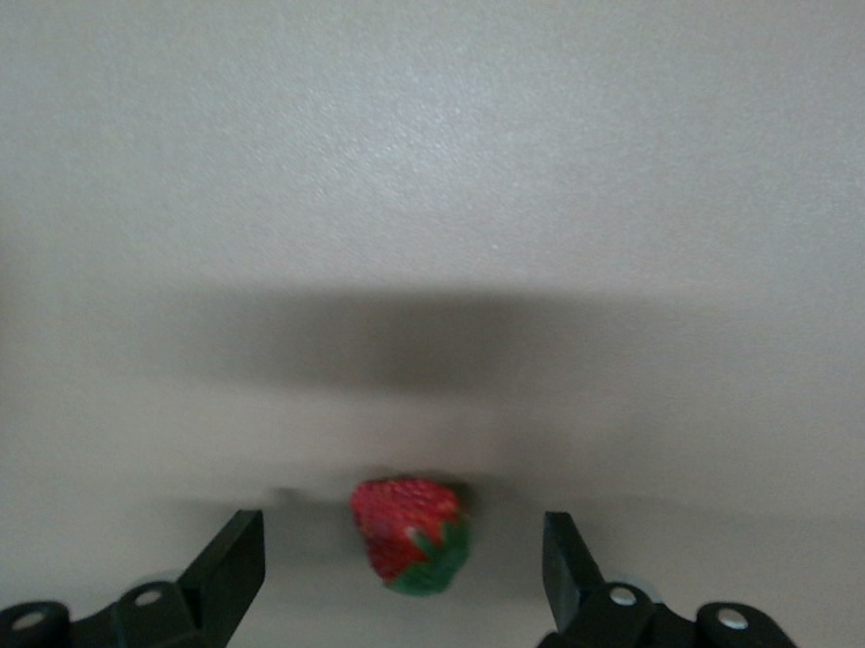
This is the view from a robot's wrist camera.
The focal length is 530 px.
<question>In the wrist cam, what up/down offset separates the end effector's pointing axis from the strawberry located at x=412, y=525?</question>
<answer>0.4 inches up</answer>
